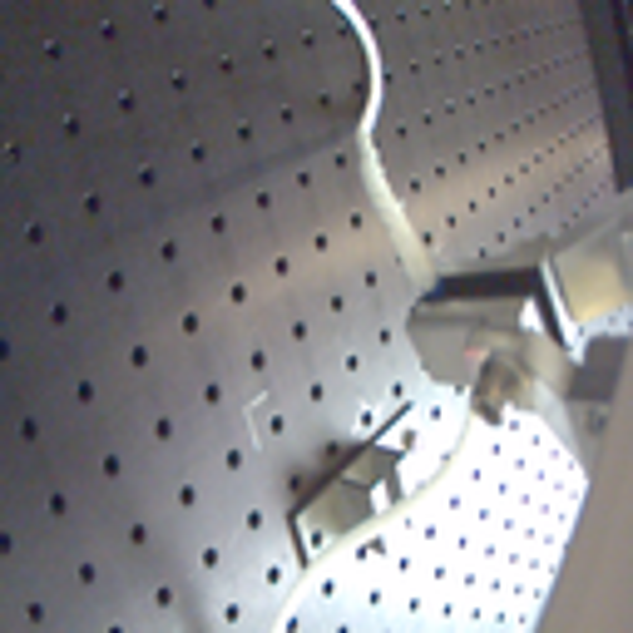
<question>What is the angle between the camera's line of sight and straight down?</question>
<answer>approximately 36°</answer>
